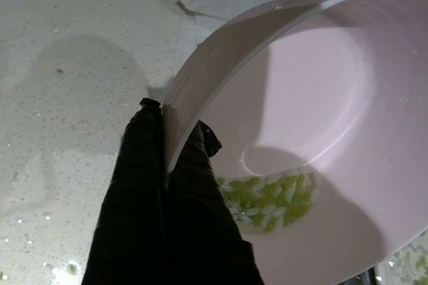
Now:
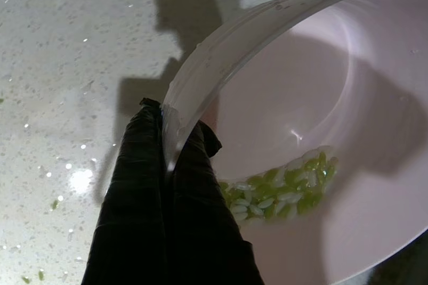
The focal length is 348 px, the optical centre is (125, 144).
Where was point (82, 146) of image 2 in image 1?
[16, 223]
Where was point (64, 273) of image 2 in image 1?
out of view
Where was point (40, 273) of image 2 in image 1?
out of view
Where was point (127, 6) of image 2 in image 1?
[34, 115]
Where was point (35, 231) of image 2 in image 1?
out of view
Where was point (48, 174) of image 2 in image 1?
out of view
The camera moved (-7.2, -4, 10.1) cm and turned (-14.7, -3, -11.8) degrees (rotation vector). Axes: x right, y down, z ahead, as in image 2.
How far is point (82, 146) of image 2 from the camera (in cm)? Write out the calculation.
Match in image 1: (16, 223)
Lens distortion: small
Without the rotation = (16, 223) rotated by (14.7, 3, 11.8) degrees = (33, 111)
Parallax in x = 33 − 82 = -49 px
Pixels from centre = 33 − 125 = -92 px
Depth = (focal length × move right − pixels from centre × move ahead) / parallax = (348 × (-7.2) − (-92) × 10.1) / (-49) = (-2505.6 − (-929.2)) / (-49) = -1576.4 / (-49) = 32.2 cm
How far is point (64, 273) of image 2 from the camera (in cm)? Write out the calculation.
Match in image 1: out of view, so can't triangulate
Depth ≈ 32.0 cm
